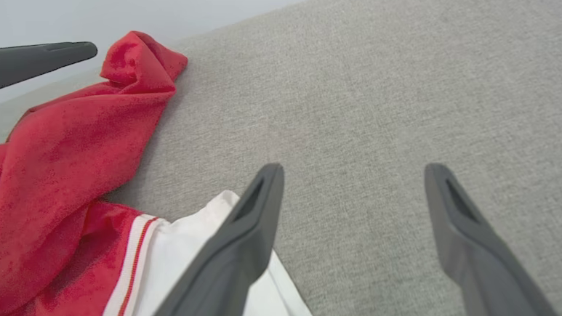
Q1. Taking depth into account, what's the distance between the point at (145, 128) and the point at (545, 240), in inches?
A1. About 10.5 in apart.

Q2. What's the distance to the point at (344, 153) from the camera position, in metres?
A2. Roughly 0.217 m from the viewpoint.

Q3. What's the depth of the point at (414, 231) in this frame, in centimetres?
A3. I'd say 17.2 cm.

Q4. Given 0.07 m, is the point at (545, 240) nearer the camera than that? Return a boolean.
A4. False

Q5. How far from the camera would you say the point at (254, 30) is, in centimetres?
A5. About 37.5 cm from the camera.

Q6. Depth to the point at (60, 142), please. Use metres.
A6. 0.230 m.

